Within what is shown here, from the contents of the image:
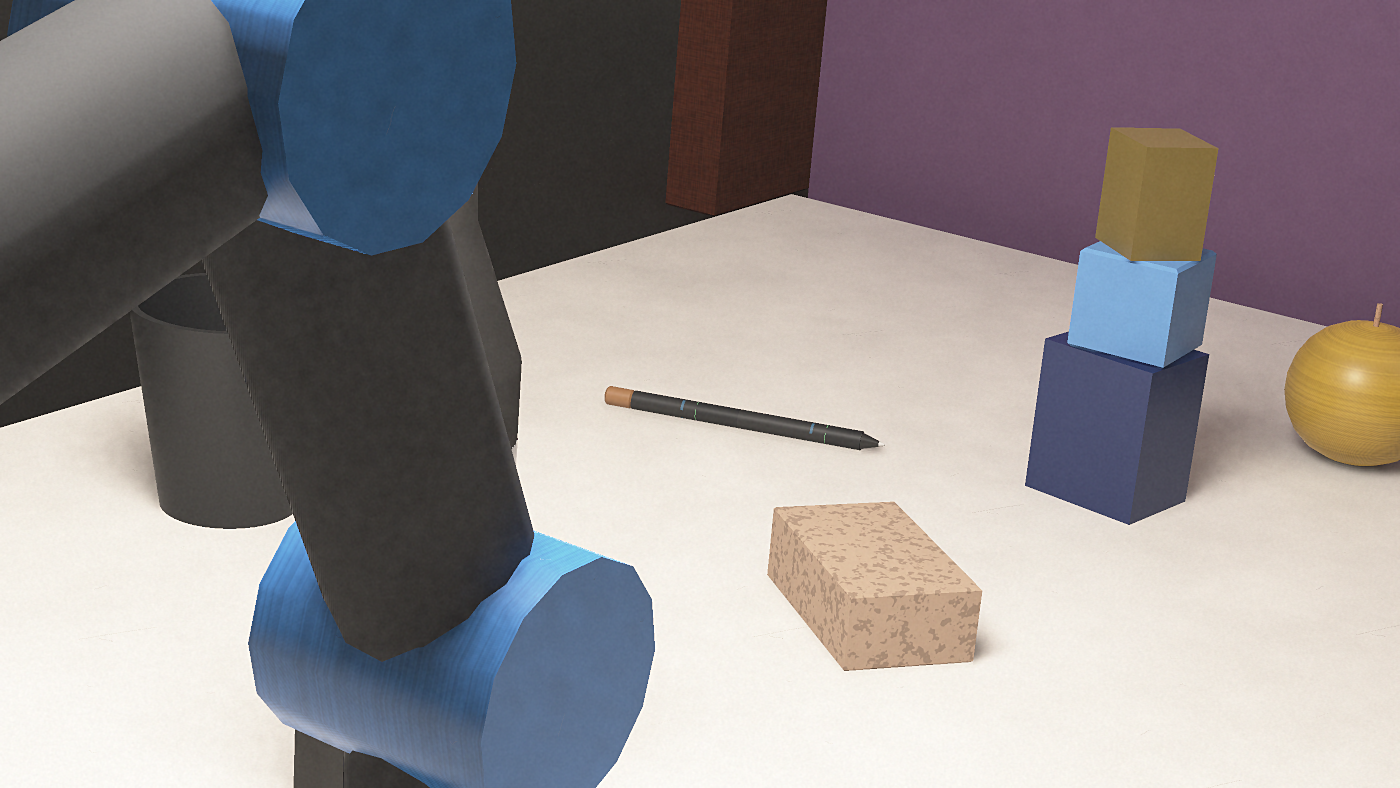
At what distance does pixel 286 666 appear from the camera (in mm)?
487

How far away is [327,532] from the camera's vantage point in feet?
1.480

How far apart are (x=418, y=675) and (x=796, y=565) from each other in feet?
1.190

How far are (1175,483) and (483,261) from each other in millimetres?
424

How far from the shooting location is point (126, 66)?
35.3 centimetres

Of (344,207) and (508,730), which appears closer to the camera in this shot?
(344,207)

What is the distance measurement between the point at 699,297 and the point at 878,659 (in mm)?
426

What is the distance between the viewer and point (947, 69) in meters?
1.360

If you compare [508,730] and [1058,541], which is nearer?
[508,730]

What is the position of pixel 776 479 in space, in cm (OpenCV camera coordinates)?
(3.2, 3.5, 94.2)

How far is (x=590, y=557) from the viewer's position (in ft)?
1.565

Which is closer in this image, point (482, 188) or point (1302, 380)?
point (1302, 380)

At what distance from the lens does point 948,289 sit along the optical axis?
48.33 inches

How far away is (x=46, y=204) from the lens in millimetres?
332

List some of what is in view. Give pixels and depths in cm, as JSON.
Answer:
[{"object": "box", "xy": [873, 586], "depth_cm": 77.6}]

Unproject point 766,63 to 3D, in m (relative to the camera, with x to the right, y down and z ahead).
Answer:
(0.117, -0.579, 3.983)

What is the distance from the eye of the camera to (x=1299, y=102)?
4.069 ft

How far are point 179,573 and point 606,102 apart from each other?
4033mm
